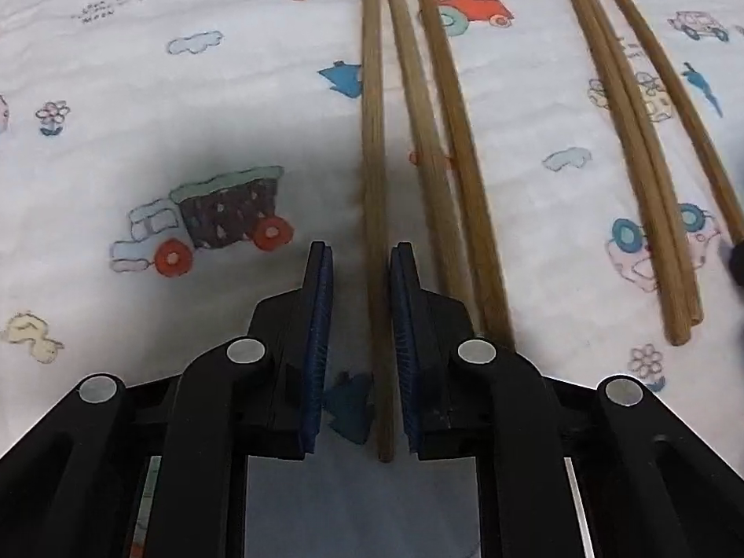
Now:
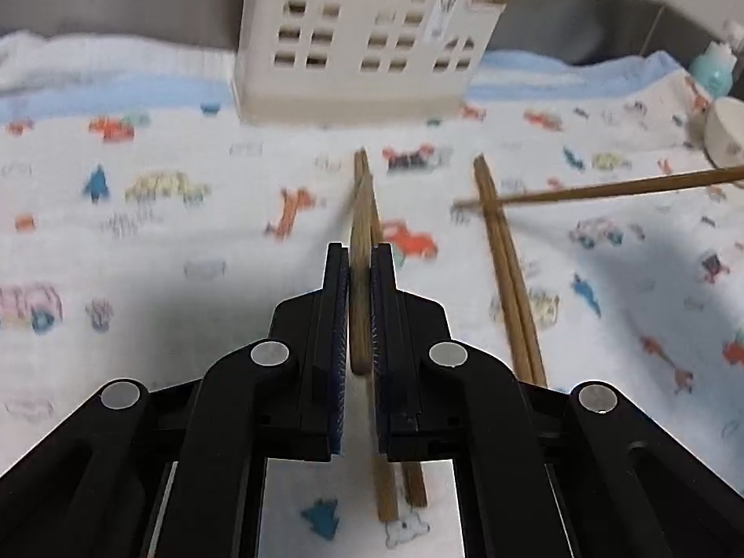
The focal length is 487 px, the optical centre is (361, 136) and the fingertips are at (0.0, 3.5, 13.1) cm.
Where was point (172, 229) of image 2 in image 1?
[159, 5]
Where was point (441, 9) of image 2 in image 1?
out of view
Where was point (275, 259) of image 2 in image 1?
[290, 24]
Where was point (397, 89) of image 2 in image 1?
out of view
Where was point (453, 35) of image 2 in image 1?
out of view
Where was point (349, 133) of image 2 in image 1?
out of view
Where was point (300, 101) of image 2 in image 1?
out of view
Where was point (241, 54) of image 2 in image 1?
out of view
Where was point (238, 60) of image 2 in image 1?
out of view
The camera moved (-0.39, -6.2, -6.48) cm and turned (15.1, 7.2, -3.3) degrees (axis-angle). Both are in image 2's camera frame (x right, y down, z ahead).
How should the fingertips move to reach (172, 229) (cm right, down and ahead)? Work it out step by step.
In image 1: (159, 5)
Lens distortion: too large to triangulate
Estimated depth ≈ 25.0 cm
Right of the camera ≈ -10.4 cm
Down from the camera ≈ 5.1 cm
Offset = (right, down, depth) - fingertips = (-10.4, 5.1, 25.0) - (0.0, 3.5, 13.1) = (-10.4, 1.6, 11.9) cm
Between the fingers? no
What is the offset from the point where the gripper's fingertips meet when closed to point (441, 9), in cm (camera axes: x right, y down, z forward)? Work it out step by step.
In image 1: out of view, so can't triangulate
Estimated depth ≈ 33.0 cm
Right of the camera ≈ 5.7 cm
Down from the camera ≈ -8.9 cm
Offset = (right, down, depth) - fingertips = (5.7, -8.9, 33.0) - (0.0, 3.5, 13.1) = (5.7, -12.4, 19.9) cm
Between the fingers? no
